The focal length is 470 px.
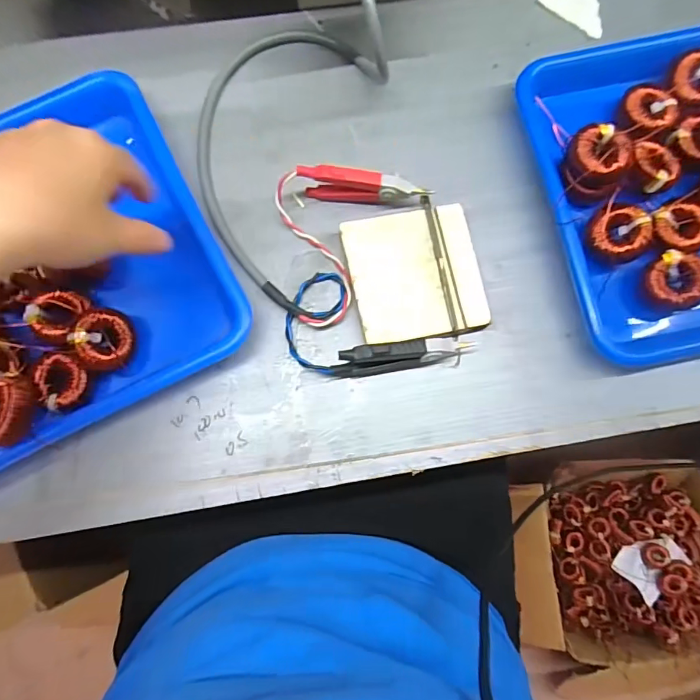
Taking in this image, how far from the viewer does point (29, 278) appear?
0.328 meters

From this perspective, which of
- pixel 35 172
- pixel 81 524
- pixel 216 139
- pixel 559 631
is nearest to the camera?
pixel 35 172

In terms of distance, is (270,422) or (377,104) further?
(377,104)

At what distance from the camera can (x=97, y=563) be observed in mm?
712

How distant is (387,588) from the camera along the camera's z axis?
0.332 metres

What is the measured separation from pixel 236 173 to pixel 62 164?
6.92 inches

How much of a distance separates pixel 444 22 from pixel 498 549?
1.646 feet

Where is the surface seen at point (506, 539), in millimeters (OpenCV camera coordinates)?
(161, 195, 478)

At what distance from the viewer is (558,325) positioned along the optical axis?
0.353 metres

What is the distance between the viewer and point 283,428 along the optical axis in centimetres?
34.2

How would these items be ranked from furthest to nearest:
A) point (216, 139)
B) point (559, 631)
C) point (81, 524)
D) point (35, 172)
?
point (559, 631) > point (216, 139) > point (81, 524) > point (35, 172)

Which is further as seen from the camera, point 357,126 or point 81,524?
point 357,126

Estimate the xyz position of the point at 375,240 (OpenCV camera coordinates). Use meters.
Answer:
(0.019, -0.082, 0.350)

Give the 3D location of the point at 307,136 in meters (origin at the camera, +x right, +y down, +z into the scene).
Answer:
(-0.035, -0.178, 0.388)

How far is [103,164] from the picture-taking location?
237 mm

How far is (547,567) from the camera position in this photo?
0.853 m

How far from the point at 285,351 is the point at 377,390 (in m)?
0.075

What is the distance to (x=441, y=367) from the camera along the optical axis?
35.0 cm

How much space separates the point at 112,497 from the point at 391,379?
0.719 feet

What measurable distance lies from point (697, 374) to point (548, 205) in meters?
0.173

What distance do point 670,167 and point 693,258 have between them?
7.2cm

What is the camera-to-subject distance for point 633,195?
14.60 inches

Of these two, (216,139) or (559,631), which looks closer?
(216,139)
